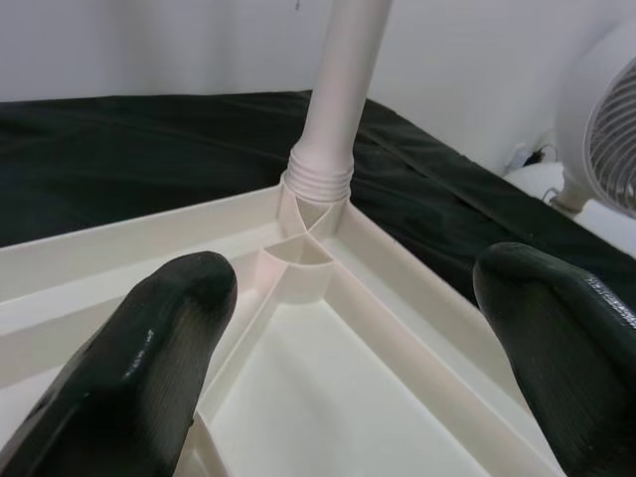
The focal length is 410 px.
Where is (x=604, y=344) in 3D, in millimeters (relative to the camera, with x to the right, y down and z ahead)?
(43, 17, 62)

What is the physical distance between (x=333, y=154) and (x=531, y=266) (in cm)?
21.1

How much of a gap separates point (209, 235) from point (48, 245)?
0.088 metres

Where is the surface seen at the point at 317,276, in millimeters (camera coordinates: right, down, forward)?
(-4, 25, 244)

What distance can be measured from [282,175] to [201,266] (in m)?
0.222

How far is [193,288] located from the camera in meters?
0.076

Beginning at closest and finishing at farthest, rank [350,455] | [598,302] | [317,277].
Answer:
1. [598,302]
2. [350,455]
3. [317,277]

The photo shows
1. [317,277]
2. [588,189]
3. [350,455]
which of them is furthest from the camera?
[588,189]

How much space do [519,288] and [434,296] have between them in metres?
0.174

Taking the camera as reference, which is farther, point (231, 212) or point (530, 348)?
point (231, 212)

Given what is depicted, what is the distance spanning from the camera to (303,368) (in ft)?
0.667

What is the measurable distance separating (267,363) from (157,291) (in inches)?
5.56

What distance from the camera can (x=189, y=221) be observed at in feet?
0.810

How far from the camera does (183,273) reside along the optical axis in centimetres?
7.8

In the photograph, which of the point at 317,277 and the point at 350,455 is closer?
the point at 350,455

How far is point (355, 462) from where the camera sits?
0.171 metres

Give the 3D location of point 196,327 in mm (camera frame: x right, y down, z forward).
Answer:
(-24, 18, 76)

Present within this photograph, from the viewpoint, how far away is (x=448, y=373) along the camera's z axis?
0.677ft

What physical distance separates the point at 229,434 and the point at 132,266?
11.0 cm

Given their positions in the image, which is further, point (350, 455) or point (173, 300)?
point (350, 455)

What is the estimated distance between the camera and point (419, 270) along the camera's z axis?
0.258 meters

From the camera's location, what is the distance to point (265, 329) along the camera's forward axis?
0.217 m

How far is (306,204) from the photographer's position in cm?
28.2
